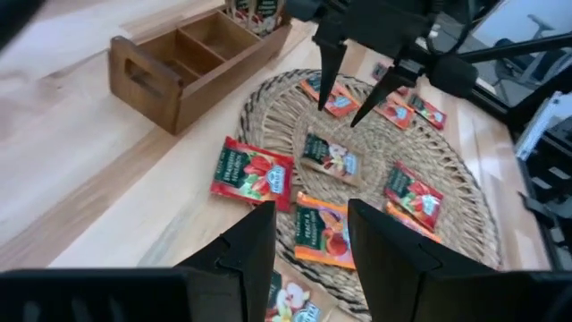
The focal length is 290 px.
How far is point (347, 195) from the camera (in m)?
0.321
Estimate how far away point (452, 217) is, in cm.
37.1
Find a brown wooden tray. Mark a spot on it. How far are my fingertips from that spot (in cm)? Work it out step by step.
Where the fingertips would meet: at (314, 213), depth ≈ 11.0 cm
Brown wooden tray: at (173, 80), depth ≈ 23.3 cm
Forward = object depth - fingertip depth = 23.3 - 11.0 = 12.3 cm
Right of the fingertips ≈ -10.2 cm
Down from the fingertips ≈ -8.6 cm
Straight-line distance = √(forward² + right² + down²) = √(12.3² + (-10.2)² + (-8.6)²) = 18.1 cm
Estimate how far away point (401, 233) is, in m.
0.076
